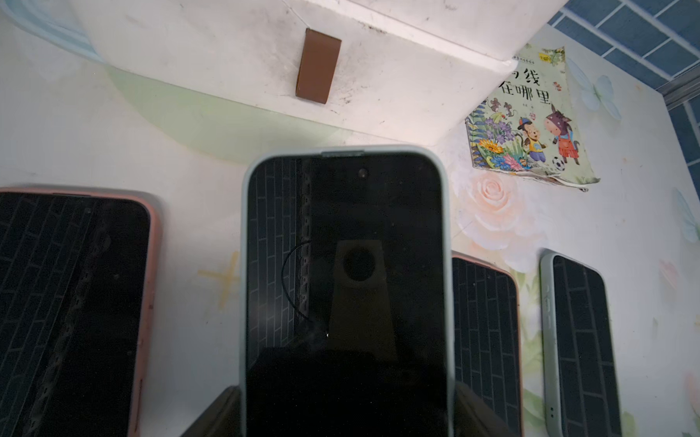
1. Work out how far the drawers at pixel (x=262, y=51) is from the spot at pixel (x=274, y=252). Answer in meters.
0.126 meters
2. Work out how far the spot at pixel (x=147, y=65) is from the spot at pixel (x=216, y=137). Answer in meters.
0.053 meters
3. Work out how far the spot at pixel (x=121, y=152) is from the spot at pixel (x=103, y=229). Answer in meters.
0.045 meters
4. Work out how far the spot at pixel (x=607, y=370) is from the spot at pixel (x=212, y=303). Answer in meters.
0.320 meters
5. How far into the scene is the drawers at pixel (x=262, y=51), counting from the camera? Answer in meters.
0.159 meters
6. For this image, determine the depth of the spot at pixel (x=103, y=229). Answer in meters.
0.131 meters
